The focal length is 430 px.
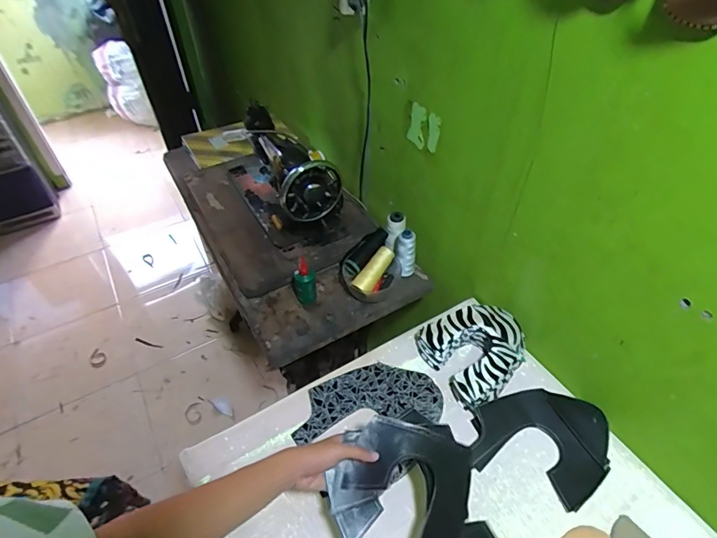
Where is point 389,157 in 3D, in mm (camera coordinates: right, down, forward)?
(72, -261, 1001)

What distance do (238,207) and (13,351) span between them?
1.182 meters

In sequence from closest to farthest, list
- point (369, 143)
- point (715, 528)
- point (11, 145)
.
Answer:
point (715, 528) < point (369, 143) < point (11, 145)

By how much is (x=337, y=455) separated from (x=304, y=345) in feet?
1.037

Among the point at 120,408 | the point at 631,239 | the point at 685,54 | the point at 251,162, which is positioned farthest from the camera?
the point at 120,408

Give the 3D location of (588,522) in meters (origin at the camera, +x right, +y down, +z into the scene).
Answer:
(0.329, 0.362, 0.611)

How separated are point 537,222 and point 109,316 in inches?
67.43

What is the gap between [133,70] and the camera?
238.5 cm

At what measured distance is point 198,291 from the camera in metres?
1.747

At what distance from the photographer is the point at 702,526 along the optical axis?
59.9 centimetres

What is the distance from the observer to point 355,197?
1.131m

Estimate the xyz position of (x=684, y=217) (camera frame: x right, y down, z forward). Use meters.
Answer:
(0.362, -0.057, 0.475)

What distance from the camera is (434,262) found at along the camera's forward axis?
3.311ft

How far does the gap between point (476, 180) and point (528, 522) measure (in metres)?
0.543

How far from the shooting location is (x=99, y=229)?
2.180m

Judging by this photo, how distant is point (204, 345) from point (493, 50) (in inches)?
57.77

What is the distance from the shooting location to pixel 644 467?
0.663 meters

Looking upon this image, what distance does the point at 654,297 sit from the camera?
54.4cm

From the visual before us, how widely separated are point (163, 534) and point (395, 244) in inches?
26.34

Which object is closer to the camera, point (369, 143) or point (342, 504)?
point (342, 504)

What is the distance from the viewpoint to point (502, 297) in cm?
83.8

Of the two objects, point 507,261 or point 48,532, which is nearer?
point 48,532

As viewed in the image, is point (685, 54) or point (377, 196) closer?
point (685, 54)
